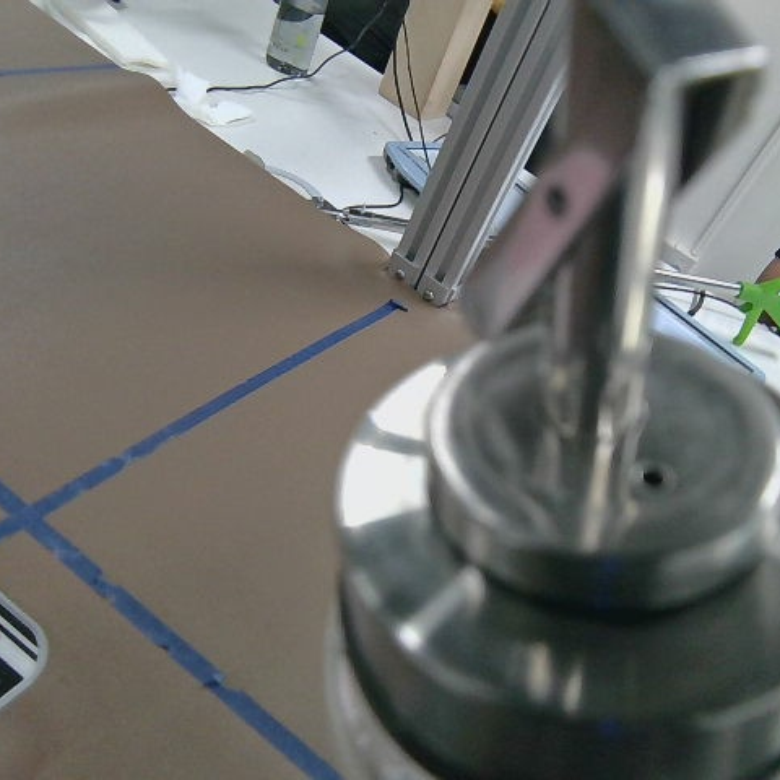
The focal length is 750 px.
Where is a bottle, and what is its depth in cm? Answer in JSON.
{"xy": [293, 31], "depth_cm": 118.3}
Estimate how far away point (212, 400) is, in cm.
47.8
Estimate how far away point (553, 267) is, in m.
0.102
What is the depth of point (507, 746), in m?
0.102
